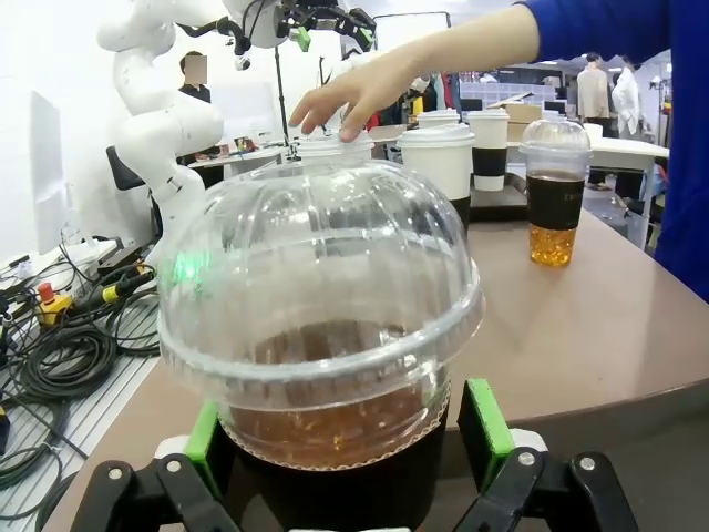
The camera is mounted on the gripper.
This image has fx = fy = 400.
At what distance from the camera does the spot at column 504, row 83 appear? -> Depth: 199.6 inches.
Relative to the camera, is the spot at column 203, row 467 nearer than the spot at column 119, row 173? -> Yes
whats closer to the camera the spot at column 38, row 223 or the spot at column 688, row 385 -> Pretty sure it's the spot at column 688, row 385.
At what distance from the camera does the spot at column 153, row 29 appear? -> The depth is 28.4 inches.
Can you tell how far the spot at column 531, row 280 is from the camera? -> Somewhere near 17.2 inches.
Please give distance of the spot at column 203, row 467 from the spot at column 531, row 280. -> Around 16.6 inches.
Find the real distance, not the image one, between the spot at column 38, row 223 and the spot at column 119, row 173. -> I get 91.6 inches.
